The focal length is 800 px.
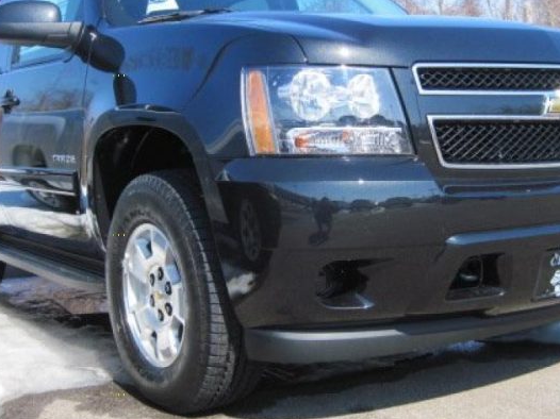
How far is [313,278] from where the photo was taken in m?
2.35

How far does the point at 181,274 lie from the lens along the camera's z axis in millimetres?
2677

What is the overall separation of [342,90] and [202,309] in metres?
0.83

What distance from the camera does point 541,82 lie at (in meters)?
2.62

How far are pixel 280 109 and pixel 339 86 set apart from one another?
191 mm

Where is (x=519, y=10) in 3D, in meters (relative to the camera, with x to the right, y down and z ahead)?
(4.42, -3.69, 14.44)

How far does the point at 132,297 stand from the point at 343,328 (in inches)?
37.6

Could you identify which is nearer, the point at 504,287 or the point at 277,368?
the point at 504,287

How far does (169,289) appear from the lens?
2834 mm

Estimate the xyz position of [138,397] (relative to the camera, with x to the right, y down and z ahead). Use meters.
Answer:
(-0.53, 0.71, 3.09)

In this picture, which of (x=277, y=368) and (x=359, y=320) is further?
(x=277, y=368)

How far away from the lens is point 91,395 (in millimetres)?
3131

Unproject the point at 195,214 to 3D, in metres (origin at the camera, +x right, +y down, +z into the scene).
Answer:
(-0.28, 0.02, 2.64)

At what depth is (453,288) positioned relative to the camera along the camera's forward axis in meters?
2.51

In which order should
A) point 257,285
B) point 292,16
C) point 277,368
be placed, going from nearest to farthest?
point 257,285, point 292,16, point 277,368

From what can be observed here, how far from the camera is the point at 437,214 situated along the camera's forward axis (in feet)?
7.72

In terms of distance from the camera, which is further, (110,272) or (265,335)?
(110,272)

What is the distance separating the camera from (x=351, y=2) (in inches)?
161

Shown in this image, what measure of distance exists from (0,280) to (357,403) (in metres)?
3.27

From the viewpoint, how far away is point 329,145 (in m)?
2.36

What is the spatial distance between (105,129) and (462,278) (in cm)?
145

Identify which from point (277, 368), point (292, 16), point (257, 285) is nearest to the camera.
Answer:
point (257, 285)

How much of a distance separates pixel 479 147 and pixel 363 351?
74 cm
